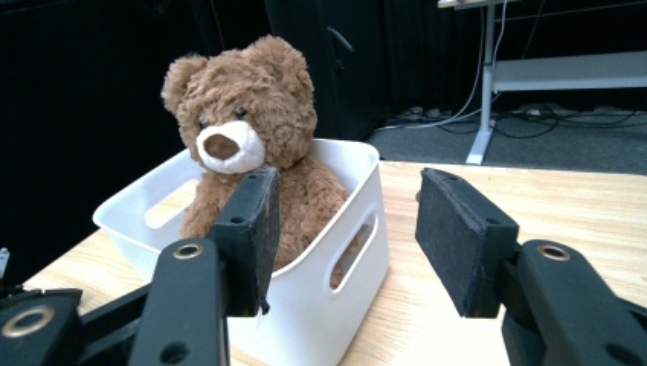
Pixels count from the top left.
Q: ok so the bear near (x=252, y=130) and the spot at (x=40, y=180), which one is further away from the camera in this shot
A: The spot at (x=40, y=180)
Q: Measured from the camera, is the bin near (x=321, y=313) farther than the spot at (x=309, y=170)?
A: No
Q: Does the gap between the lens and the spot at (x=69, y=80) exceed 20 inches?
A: Yes
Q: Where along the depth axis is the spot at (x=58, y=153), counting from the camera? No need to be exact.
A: 42 inches
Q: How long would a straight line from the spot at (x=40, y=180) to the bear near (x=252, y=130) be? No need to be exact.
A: 44 inches
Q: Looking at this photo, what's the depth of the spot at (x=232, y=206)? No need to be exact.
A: 3 inches
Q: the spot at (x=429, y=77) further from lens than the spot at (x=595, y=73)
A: Yes
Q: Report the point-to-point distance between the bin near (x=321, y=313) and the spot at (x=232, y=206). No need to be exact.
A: 7 inches
